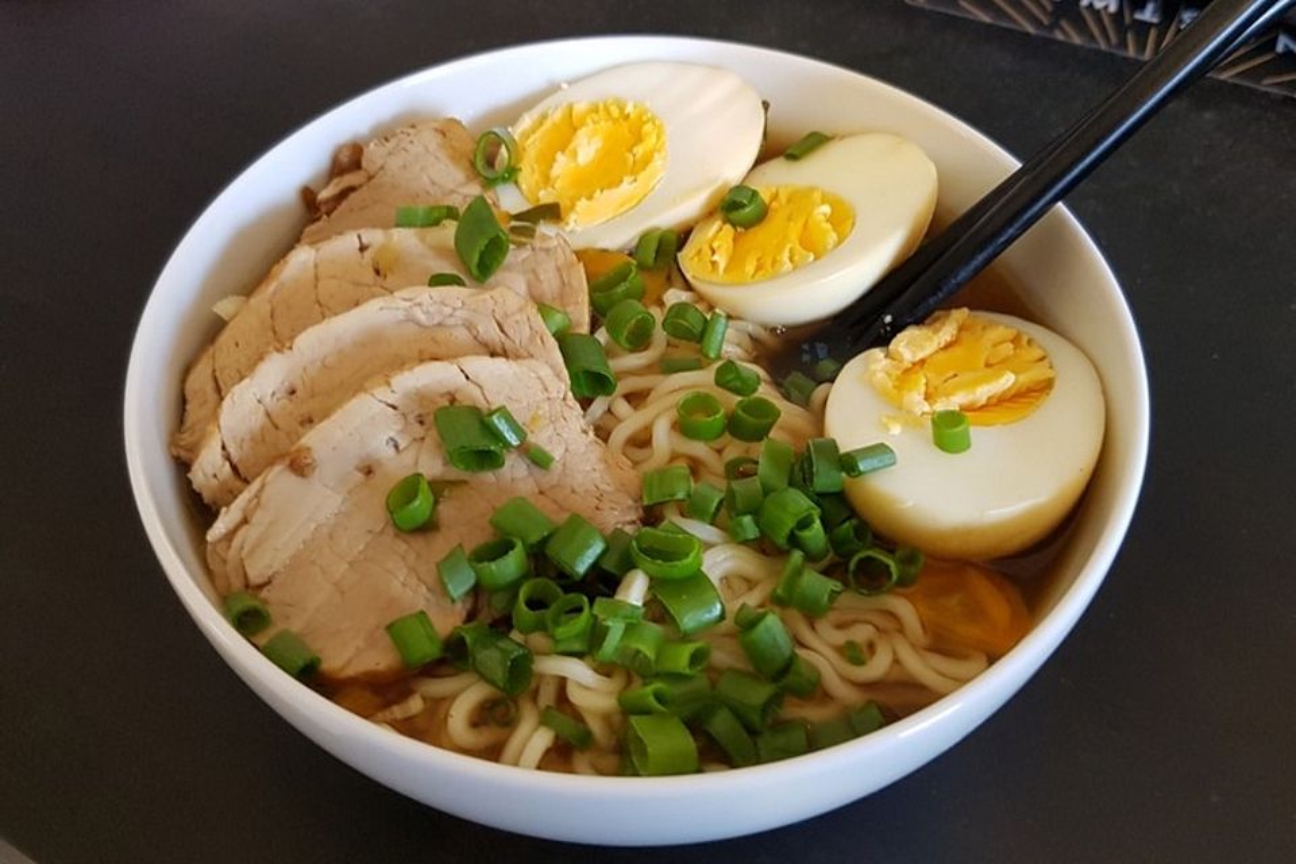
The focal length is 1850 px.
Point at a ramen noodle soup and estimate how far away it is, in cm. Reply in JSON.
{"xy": [625, 440], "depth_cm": 37.7}
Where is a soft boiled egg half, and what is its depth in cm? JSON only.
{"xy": [636, 149], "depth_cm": 40.6}
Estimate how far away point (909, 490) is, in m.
0.348
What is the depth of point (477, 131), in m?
0.422
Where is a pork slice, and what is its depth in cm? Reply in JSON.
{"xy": [353, 531], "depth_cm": 34.1}
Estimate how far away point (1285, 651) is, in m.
0.357
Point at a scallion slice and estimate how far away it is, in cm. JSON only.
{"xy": [481, 240], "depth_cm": 37.2}
